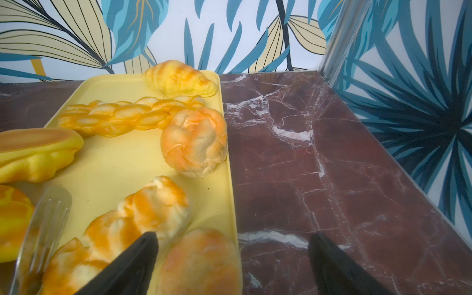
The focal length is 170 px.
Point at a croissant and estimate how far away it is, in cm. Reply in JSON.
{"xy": [172, 78], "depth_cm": 29.3}
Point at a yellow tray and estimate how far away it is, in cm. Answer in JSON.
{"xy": [115, 164], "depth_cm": 22.3}
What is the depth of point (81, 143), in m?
0.220
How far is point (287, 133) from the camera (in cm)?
27.0
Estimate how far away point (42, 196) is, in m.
0.187
